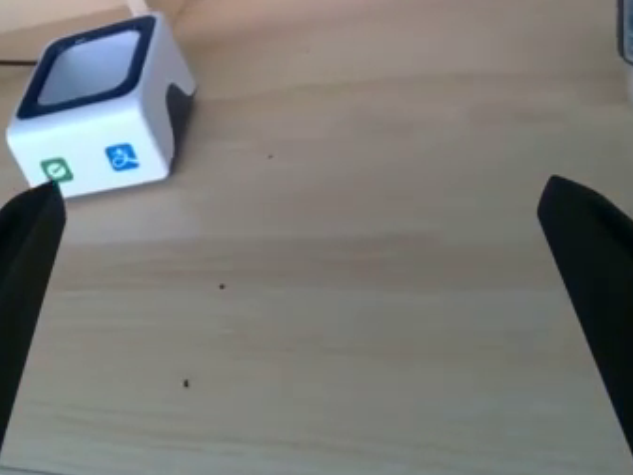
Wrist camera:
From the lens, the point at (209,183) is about 15 in away.
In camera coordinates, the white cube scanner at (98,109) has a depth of 14 in.
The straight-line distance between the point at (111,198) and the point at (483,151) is 9 in.
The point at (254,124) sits 16 in from the camera.
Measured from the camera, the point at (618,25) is 12 in away.
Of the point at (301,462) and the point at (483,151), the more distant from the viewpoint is the point at (483,151).
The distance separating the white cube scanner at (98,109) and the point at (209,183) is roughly 3 in.
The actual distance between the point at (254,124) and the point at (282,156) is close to 2 in.
